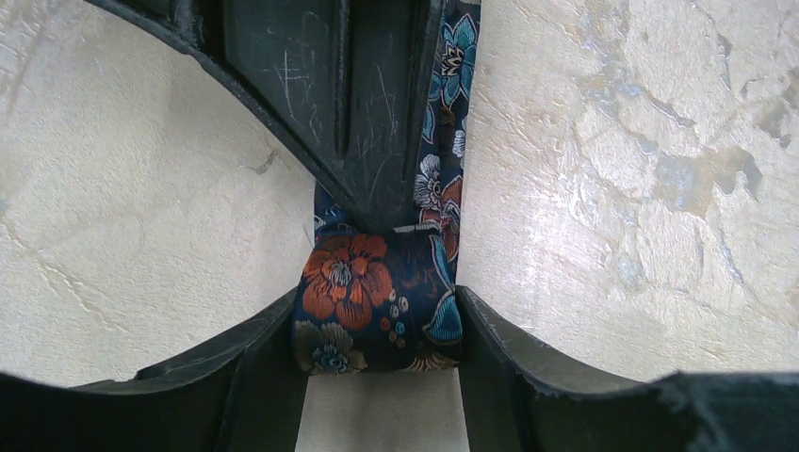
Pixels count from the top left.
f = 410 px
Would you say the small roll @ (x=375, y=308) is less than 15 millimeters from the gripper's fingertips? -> no
